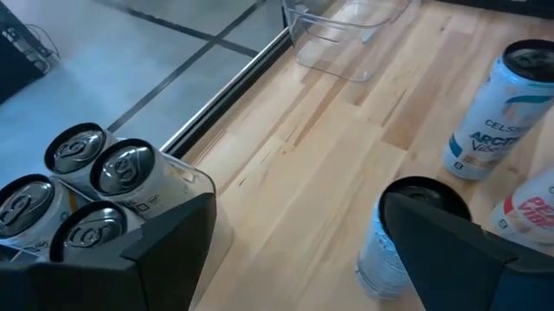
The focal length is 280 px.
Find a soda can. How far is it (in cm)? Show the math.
Pixel: (102, 220)
Opposite edges: (52, 245), (127, 209)
Apparent size = √((127 - 52)² + (245 - 209)²) = 83 px
Physical size ≈ 5.5 cm
Depth = focal length · physical size / apparent size = 280 · 5.5 / 83 = 18.6 cm
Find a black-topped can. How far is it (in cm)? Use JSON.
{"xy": [137, 181], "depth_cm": 21.5}
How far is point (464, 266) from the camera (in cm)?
6.8
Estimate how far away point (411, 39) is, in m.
0.50
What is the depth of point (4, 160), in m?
1.72
